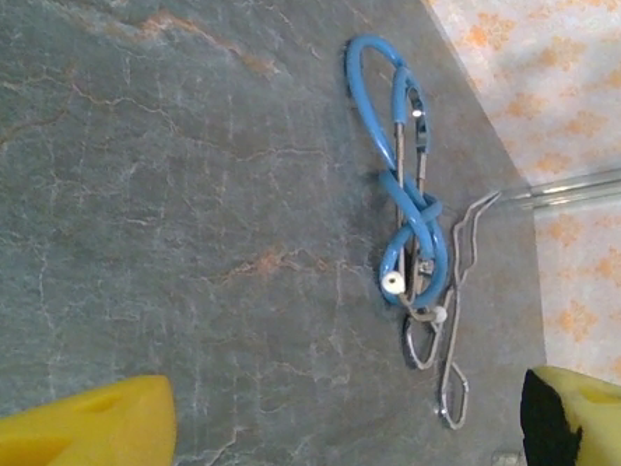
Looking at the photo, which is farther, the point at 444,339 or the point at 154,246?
the point at 444,339

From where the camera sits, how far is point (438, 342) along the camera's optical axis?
0.409 metres

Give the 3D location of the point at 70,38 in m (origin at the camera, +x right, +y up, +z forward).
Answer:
(-0.082, 0.066, 0.188)

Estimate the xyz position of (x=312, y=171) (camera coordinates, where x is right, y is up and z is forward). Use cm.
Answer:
(0.2, 3.4, 30.3)

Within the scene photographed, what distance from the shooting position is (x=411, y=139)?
1.408ft

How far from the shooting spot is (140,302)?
0.198m

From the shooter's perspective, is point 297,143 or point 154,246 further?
point 297,143

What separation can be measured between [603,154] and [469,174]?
1.102 feet

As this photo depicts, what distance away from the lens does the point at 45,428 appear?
0.254 ft

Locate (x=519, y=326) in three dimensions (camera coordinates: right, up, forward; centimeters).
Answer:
(23.7, -10.6, 61.7)

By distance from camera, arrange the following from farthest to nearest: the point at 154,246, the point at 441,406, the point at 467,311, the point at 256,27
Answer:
1. the point at 467,311
2. the point at 441,406
3. the point at 256,27
4. the point at 154,246

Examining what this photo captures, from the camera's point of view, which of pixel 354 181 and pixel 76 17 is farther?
pixel 354 181

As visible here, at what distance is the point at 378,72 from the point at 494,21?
26.0 cm

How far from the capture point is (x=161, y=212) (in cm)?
21.1

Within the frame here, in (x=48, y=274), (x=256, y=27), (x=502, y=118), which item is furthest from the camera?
(x=502, y=118)

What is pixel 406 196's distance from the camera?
33.4 cm

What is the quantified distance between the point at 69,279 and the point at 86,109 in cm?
5.8

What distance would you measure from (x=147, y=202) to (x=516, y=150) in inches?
26.87

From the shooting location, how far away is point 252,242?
0.828 feet

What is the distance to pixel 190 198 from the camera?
22.4 centimetres

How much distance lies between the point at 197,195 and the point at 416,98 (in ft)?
0.720

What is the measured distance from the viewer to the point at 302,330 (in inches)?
10.76

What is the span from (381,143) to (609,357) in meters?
0.557
